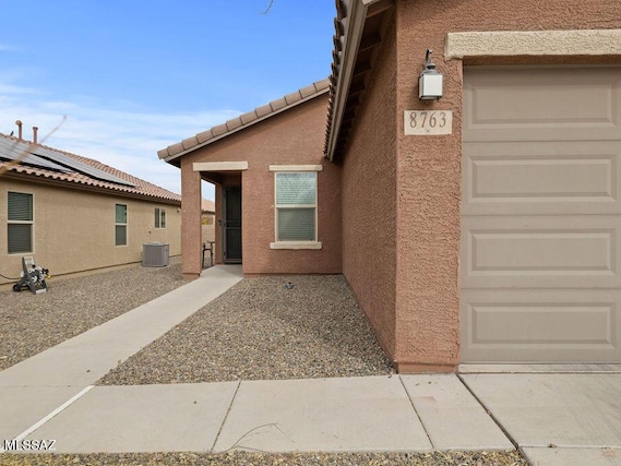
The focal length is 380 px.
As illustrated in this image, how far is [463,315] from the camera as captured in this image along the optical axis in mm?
3647

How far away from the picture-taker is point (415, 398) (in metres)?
3.11

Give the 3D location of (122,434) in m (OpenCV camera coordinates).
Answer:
(-1.32, 1.42, 2.68)

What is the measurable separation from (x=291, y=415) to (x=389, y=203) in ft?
7.09

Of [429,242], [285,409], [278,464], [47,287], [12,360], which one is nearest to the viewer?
[278,464]

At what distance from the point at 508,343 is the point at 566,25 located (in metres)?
2.95

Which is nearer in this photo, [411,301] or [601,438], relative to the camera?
[601,438]

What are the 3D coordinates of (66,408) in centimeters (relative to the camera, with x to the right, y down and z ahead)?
(-197, 142, 306)

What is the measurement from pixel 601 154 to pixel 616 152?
0.13 meters

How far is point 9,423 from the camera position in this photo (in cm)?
284

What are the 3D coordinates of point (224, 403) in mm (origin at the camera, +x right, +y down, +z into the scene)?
(-702, 1386, 3097)

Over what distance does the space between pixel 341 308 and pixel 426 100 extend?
3.78m

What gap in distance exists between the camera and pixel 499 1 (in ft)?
11.4

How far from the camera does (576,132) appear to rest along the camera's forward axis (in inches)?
141

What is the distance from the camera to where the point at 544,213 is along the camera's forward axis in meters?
3.60

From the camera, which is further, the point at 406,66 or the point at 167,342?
the point at 167,342

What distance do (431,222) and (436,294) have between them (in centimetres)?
66

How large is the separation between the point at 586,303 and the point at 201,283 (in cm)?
766

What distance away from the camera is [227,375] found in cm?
365

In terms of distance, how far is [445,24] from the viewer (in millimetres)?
3460

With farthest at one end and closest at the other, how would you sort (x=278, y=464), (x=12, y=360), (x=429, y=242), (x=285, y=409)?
(x=12, y=360) > (x=429, y=242) > (x=285, y=409) > (x=278, y=464)

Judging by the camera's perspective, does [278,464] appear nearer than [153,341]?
Yes

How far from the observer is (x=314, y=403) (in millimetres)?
3069
